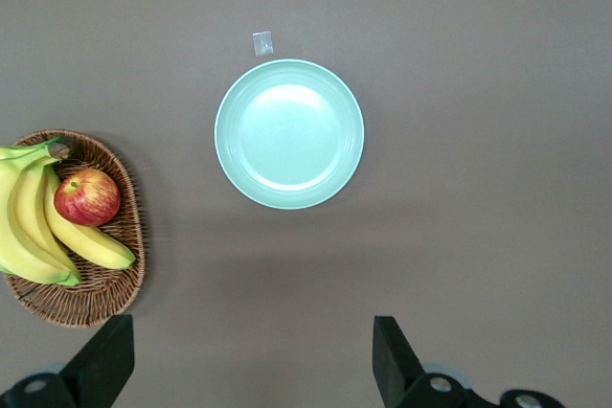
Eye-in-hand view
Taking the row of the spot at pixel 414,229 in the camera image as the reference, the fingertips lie below it.
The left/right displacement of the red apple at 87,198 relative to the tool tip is 23.7 cm to the left.
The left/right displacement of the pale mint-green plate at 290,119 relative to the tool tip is 2.3 cm to the right.
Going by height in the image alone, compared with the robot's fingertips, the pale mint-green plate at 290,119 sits higher.
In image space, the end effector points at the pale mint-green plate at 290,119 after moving up.
